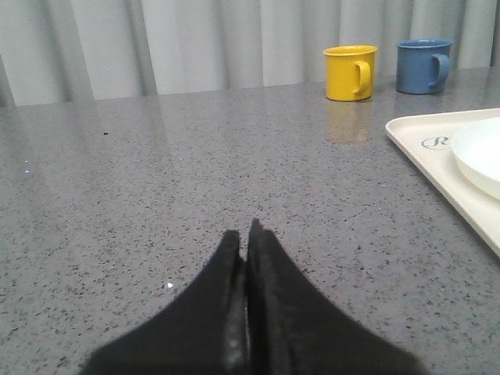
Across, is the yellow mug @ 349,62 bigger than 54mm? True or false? true
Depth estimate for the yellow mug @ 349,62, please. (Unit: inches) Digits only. 21
